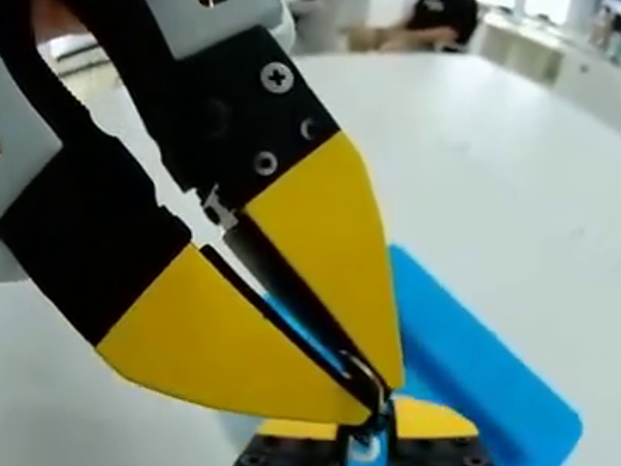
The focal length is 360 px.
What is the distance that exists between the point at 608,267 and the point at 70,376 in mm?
500

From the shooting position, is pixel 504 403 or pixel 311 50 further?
pixel 311 50

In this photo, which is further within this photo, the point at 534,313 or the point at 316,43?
the point at 316,43

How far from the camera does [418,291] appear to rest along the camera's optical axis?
22.2 cm

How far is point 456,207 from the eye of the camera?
14.12 inches

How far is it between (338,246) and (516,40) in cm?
336.6

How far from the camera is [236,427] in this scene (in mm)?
191

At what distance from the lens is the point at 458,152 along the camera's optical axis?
452mm

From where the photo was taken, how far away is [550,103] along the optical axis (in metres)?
0.692

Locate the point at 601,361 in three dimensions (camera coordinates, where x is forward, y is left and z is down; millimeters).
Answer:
(211, -230, 109)

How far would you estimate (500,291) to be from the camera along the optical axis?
0.272 meters

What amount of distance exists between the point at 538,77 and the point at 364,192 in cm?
347.7

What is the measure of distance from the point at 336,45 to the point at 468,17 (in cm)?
88.5

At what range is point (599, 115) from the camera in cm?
169.0

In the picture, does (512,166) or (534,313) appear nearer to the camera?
(534,313)

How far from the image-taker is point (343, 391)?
6.8 cm

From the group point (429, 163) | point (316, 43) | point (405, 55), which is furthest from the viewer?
point (316, 43)

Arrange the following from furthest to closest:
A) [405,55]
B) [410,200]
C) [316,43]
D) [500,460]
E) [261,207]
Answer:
[316,43], [405,55], [410,200], [500,460], [261,207]

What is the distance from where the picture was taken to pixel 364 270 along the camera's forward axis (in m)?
0.064

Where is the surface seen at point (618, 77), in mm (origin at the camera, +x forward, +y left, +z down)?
(1480, -1870, -971)

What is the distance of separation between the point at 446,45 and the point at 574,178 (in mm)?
1710

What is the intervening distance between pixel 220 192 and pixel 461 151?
1.532 ft

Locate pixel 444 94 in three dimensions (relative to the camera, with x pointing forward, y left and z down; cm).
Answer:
(63.2, -25.4, -27.0)
